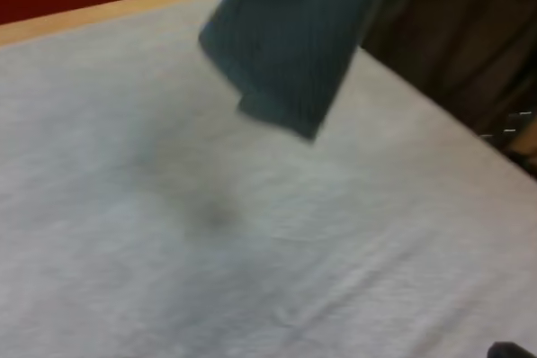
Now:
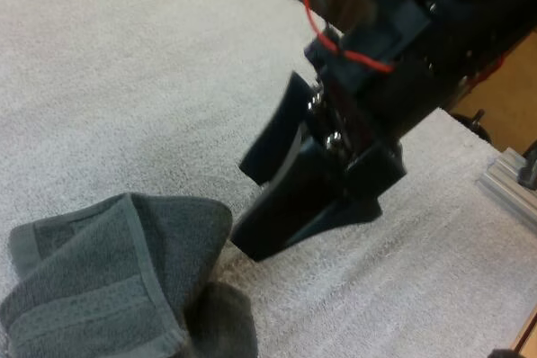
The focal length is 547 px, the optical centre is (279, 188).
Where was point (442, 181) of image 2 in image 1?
[516, 248]
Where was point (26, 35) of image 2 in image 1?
[103, 105]
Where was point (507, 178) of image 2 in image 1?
out of view
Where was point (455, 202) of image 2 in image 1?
[531, 272]
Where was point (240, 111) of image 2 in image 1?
[307, 176]
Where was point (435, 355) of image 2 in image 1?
out of view
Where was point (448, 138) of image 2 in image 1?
[519, 200]
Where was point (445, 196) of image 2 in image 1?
[520, 265]
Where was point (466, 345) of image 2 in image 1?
out of view
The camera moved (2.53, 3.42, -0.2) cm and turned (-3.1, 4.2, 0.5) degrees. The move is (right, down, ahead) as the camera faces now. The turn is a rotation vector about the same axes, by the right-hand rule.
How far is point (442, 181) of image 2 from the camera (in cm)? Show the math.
In image 1: (516, 248)
Lens distortion: small
With the camera's turn undone = (516, 248) rotated by (3.1, -4.2, -0.5) degrees = (469, 215)
Parallax in y = 215 - 181 = 34 px
Pixels from centre = 215 - 188 = 27 px
Depth = (focal length · move down - pixels from centre · move ahead) / parallax = (547 · 3.42 - 27 · (-0.2)) / 34 = (1870.74 - (-5.4)) / 34 = 1876.14 / 34 = 55.2 cm
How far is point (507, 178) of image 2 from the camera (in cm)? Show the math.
In image 1: out of view, so can't triangulate
Depth by eye ≈ 57.8 cm
